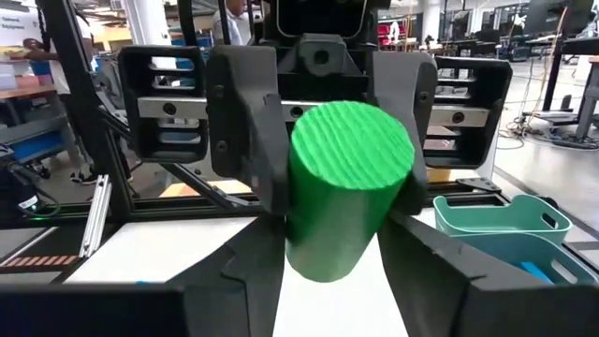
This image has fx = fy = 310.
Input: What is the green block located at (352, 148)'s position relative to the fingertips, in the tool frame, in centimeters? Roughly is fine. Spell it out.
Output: zero centimetres to the right, then three centimetres up, then three centimetres back
